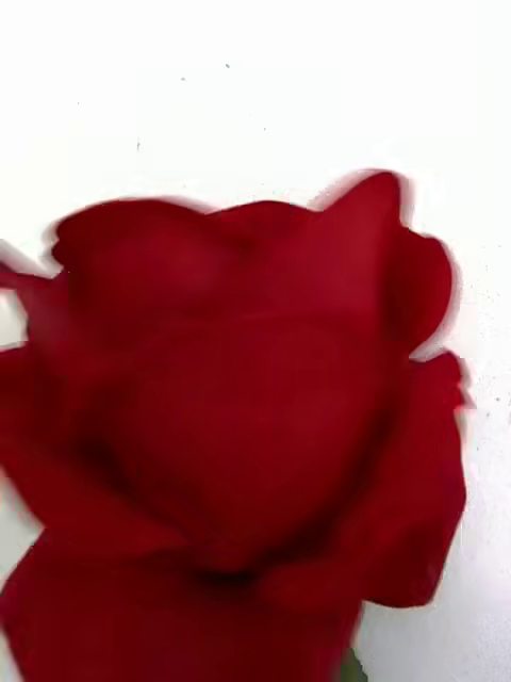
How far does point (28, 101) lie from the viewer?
0.13 metres

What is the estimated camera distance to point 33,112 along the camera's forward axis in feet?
0.42

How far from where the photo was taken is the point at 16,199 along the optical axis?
12.6 cm
